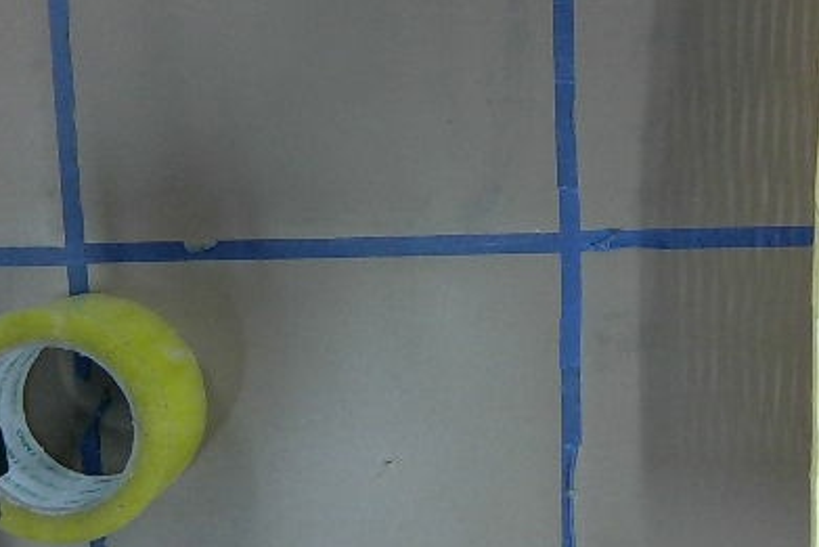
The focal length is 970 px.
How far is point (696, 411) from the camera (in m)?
0.483
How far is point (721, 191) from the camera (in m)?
0.469
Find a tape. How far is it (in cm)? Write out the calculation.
Pixel: (55, 504)
Edges: (2, 314), (146, 505)
Size in the image = √((146 - 2)² + (505 - 314)²) = 239 px
Physical size ≈ 10.8 cm
Distance = focal length · physical size / size in the image = 970 · 10.8 / 239 = 43.8 cm
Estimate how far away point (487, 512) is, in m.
0.492
